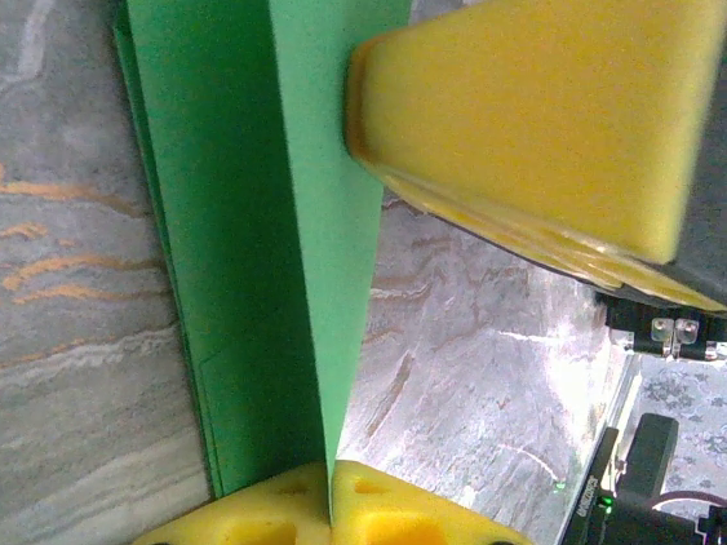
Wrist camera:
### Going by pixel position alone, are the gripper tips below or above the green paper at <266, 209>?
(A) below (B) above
(A) below

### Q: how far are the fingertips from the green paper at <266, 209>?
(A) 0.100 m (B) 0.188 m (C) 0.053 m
(C) 0.053 m

